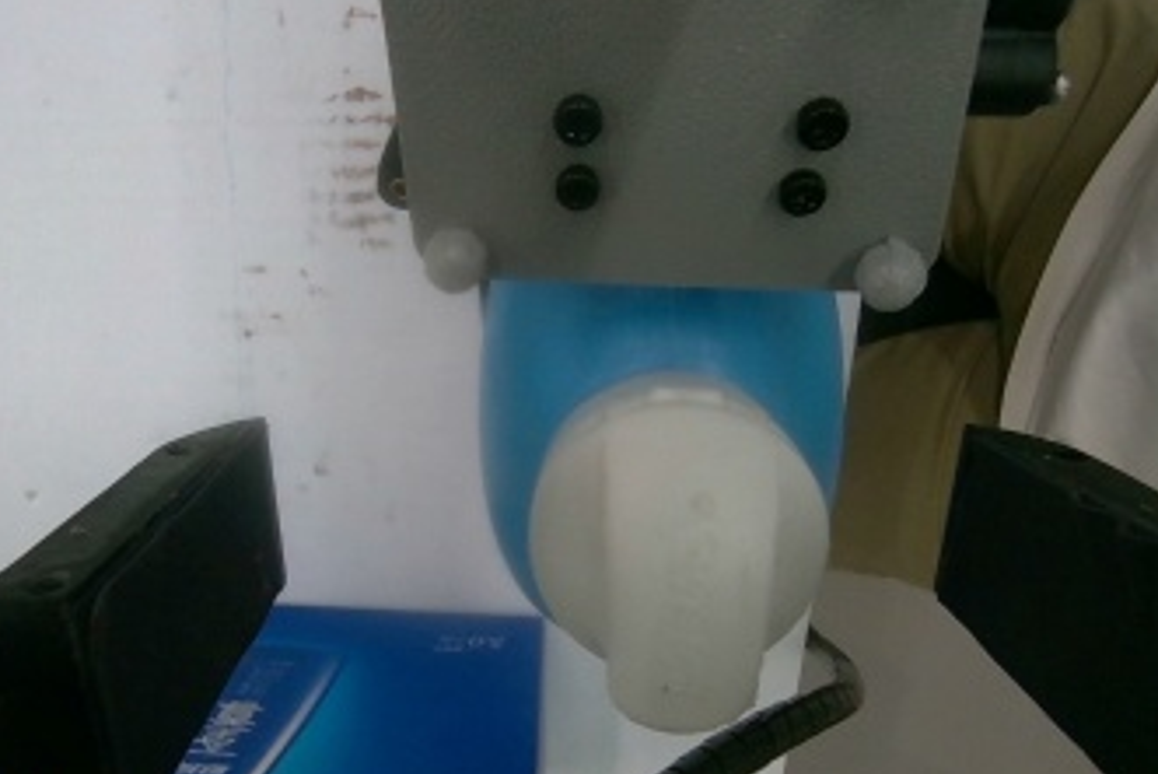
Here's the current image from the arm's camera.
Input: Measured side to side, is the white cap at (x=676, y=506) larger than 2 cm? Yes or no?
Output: yes
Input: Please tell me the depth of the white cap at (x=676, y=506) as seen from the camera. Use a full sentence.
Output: Along the camera's viewing axis, the white cap at (x=676, y=506) is 79 mm out.
